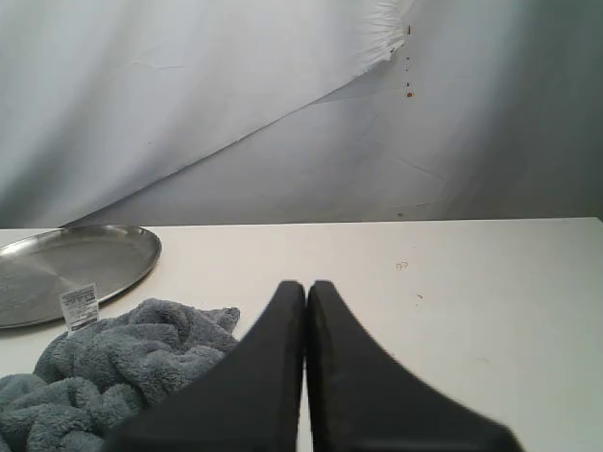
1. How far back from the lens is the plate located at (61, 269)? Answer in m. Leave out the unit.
0.631
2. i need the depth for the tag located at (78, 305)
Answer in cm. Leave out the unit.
43.5
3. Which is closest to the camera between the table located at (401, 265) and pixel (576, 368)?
pixel (576, 368)
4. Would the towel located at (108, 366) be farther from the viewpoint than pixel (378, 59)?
no
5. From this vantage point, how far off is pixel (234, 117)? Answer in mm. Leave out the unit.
888
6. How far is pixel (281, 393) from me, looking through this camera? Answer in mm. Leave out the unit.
67
